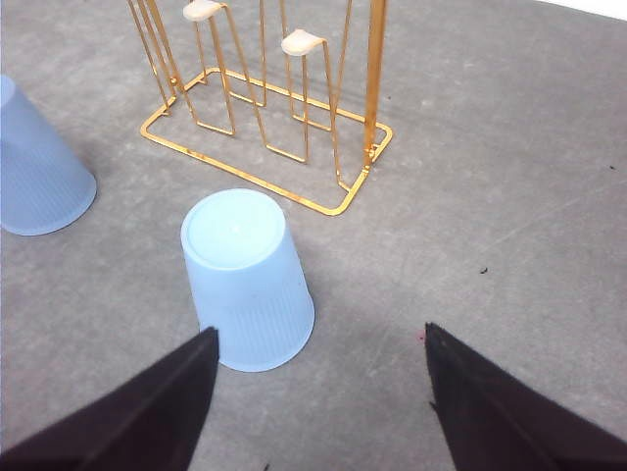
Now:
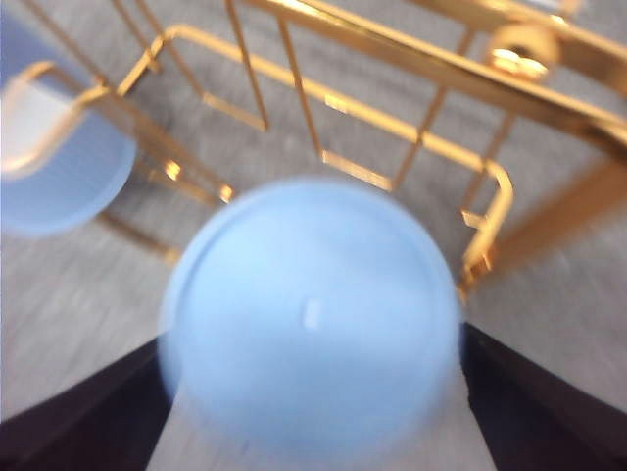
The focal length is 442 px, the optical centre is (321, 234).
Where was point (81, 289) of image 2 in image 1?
[151, 173]
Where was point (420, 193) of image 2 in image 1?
[348, 136]
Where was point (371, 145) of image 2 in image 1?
[322, 117]
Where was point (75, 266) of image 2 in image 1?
[149, 163]
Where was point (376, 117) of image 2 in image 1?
[325, 106]
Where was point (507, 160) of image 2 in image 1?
[392, 124]
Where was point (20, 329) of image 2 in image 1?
[109, 190]
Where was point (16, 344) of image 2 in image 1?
[106, 197]
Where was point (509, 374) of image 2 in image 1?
on the gripper
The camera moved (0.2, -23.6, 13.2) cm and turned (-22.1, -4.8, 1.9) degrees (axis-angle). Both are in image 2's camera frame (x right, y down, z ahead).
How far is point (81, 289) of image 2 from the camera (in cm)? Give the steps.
Match in image 1: (151, 173)
Lens distortion: small
With the camera's turn undone = (151, 173) rotated by (22.1, 4.8, -1.9) degrees = (167, -9)
Disparity in y = -9 − 289 = -298 px
Pixels from centre = -9 − 234 = -243 px
Depth = (focal length × move down − pixels from centre × move ahead) ÷ disparity = (442 × (-23.6) − (-243) × 13.2) ÷ (-298) = (-10431.2 − (-3207.6)) ÷ (-298) = -7223.6 ÷ (-298) = 24.2 cm
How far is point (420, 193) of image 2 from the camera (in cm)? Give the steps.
Match in image 1: (348, 136)
Lens distortion: small
With the camera's turn undone = (348, 136) rotated by (22.1, 4.8, -1.9) degrees = (387, -75)
Disparity in y = -75 − 193 = -268 px
Pixels from centre = -75 − 234 = -309 px
Depth = (focal length × move down − pixels from centre × move ahead) ÷ disparity = (442 × (-23.6) − (-309) × 13.2) ÷ (-268) = (-10431.2 − (-4078.8)) ÷ (-268) = -6352.4 ÷ (-268) = 23.7 cm
